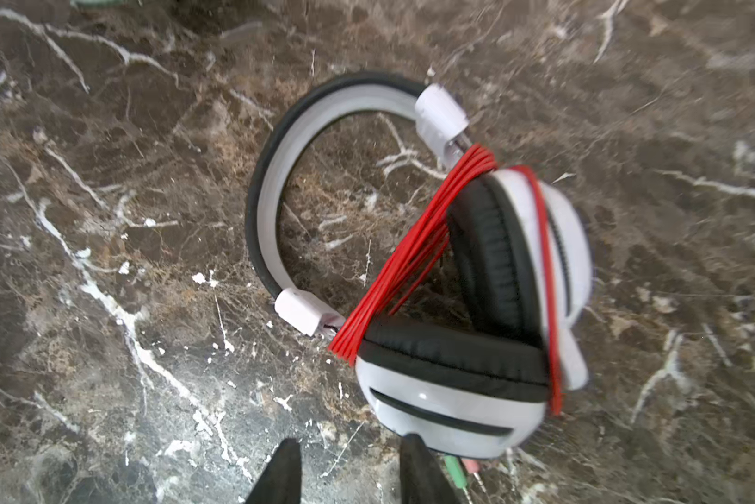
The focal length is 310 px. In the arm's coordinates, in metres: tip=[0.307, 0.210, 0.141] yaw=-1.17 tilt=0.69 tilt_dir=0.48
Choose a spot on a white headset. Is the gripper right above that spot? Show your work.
White headset: pixel (449, 400)
Going straight down, the gripper lands at: (359, 392)
Error right in the image ≈ 0.040 m
Error up in the image ≈ 0.009 m, after correcting for the viewing angle (in raw pixels, the point is below the landing spot)
Image right, in the arm's axes = (cos(yaw), sin(yaw)) = (cos(-1.17), sin(-1.17)) = (0.390, -0.921)
Image up, in the arm's axes = (-sin(yaw), cos(yaw)) = (0.921, 0.390)
Move = error right × image right + error up × image up = 0.040 × (0.390, -0.921) + 0.009 × (0.921, 0.390) = (0.024, -0.033) m
New position = tip + move = (0.307, 0.210) + (0.024, -0.033) = (0.331, 0.177) m
Distance to move = √(0.024² + (-0.033)²) = 0.041 m
Lined up (within 0.02 m)? 0.041 ≥ 0.02, so no
